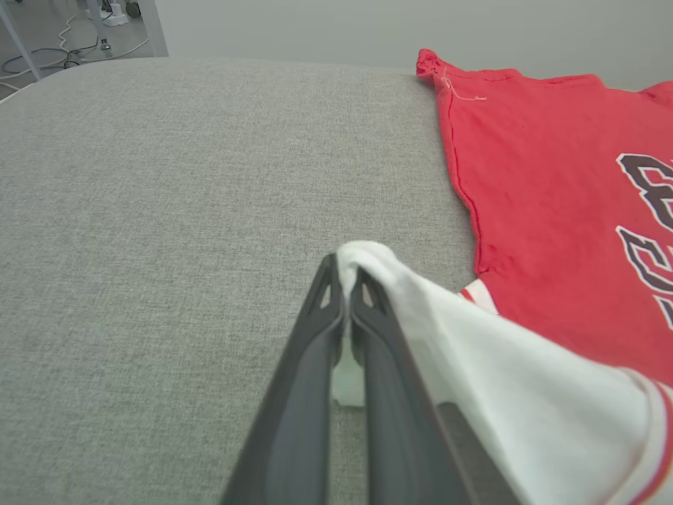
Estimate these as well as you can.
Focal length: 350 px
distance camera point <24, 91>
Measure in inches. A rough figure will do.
Its depth is about 12 inches.
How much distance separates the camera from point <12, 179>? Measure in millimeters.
About 209 millimeters.
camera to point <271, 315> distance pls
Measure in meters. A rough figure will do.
Somewhere near 0.16 meters.
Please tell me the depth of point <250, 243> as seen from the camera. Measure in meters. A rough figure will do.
Its depth is about 0.18 meters.
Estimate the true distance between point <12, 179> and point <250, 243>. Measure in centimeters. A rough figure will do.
Looks like 17 centimeters.
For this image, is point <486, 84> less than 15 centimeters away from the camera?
no
